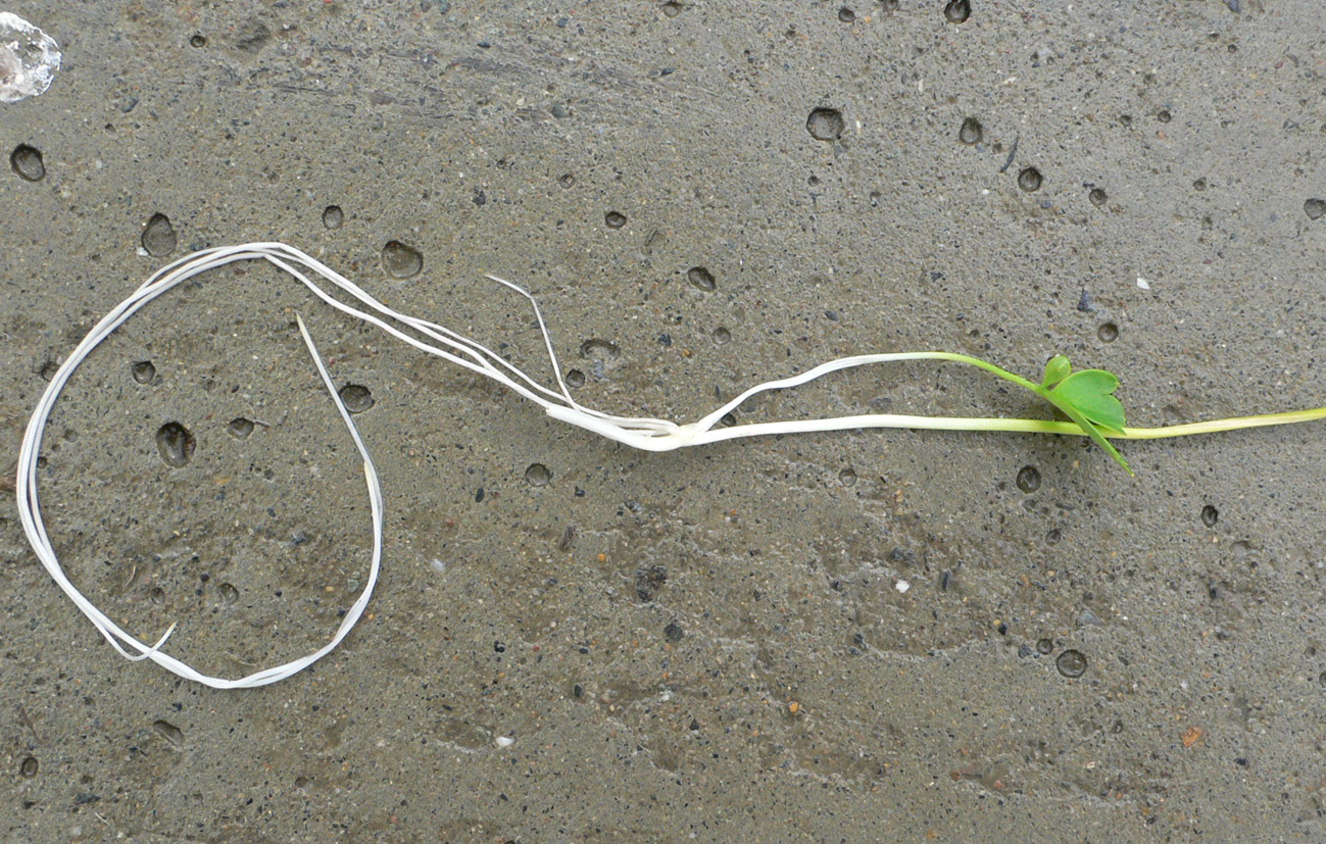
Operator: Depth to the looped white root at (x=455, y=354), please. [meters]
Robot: 0.141 meters
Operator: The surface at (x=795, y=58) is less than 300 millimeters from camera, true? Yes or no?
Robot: yes
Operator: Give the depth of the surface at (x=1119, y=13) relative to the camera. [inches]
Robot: 5.8 inches
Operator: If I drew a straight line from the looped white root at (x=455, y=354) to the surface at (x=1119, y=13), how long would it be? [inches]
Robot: 5.0 inches
